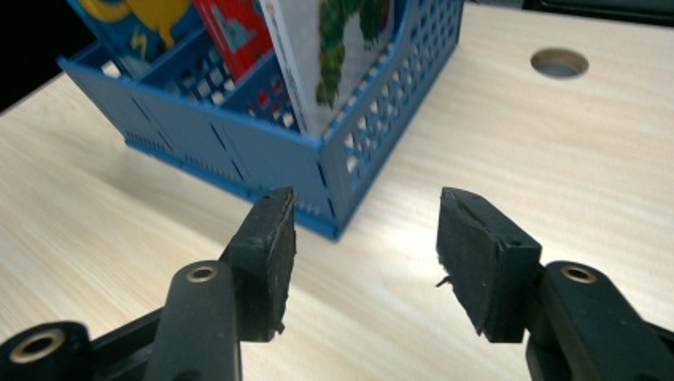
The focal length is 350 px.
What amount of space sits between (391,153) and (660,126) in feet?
0.688

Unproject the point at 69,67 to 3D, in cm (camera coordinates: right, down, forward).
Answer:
(-21.1, -9.7, 27.0)

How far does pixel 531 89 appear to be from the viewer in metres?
0.314

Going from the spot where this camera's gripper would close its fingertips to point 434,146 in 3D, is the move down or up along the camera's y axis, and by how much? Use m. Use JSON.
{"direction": "up", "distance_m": 0.043}

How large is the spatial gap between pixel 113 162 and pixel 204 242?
0.150 meters

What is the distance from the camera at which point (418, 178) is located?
0.275 meters

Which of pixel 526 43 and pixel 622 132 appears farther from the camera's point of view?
pixel 526 43

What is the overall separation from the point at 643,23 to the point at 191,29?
906 mm

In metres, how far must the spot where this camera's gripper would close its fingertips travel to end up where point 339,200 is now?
0.117

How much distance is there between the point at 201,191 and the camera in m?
0.298

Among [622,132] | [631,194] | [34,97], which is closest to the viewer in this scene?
[631,194]

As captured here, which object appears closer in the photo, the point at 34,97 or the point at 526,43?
the point at 526,43

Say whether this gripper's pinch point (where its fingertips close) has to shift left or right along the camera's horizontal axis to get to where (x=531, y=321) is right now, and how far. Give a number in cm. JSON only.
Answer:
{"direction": "right", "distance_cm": 3.0}

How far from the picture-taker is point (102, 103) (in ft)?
0.986

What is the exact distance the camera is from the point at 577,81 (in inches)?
12.27

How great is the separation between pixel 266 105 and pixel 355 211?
106 mm

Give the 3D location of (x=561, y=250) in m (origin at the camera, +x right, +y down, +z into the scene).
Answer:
(0.147, 0.040, 0.224)

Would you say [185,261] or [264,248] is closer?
[264,248]

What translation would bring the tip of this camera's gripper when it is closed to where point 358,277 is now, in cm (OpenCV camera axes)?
(0.6, 5.3, 12.2)

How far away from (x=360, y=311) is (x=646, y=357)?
18.5 cm

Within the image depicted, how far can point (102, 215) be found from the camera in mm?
298

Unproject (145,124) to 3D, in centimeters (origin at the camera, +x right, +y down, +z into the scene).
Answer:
(-15.7, -5.4, 28.2)

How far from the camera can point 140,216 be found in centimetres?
29.2

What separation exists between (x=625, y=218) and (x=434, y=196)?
0.410ft

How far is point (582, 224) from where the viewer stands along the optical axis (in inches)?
9.14

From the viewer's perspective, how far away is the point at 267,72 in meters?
0.249

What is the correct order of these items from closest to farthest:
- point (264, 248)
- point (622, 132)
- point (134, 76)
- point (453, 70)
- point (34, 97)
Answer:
point (264, 248) < point (622, 132) < point (134, 76) < point (453, 70) < point (34, 97)
